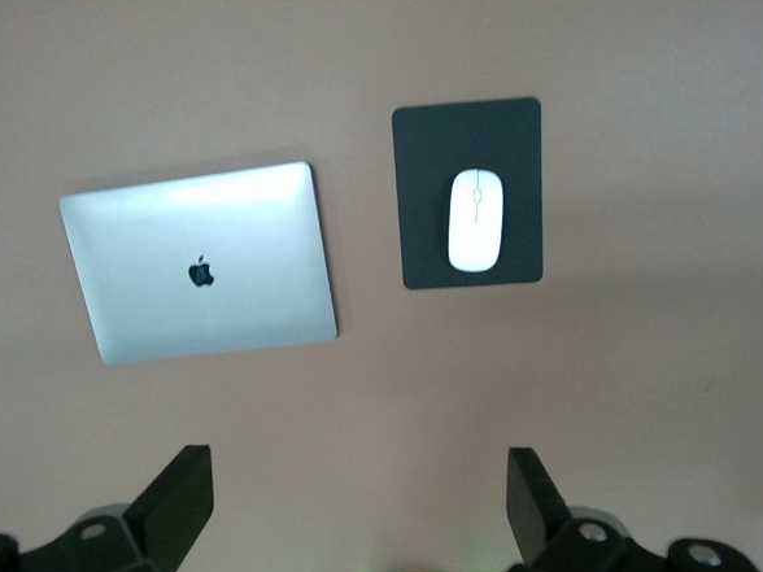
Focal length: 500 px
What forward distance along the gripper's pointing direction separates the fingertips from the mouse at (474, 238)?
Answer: 0.406 m
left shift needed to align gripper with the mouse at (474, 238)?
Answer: no
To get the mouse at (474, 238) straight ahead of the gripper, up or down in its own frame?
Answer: up
